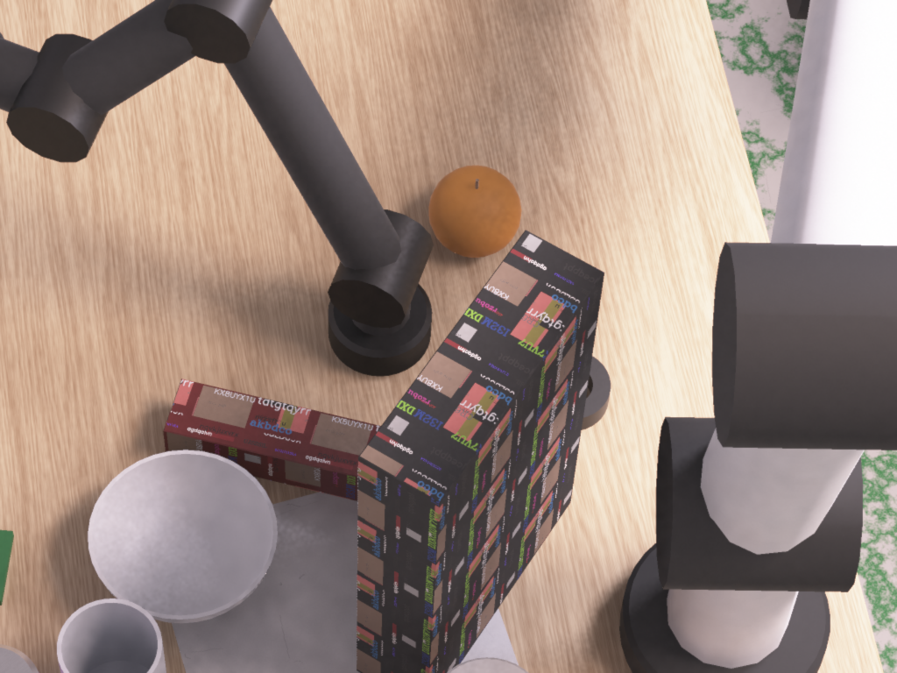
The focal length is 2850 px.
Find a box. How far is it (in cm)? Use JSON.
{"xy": [475, 463], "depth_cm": 171.6}
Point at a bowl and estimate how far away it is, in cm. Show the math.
Position in the image: (183, 535)
Edges: (103, 491), (262, 578)
Size in the image = sqrt((262 - 103)^2 + (578 - 491)^2) = 181 px
Actual size ≈ 12.7 cm
Distance = focal length * actual size / size in the image = 2850 * 12.7 / 181 = 200.0 cm
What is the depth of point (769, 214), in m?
3.22
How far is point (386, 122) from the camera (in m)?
2.21
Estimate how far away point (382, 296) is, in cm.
199.9
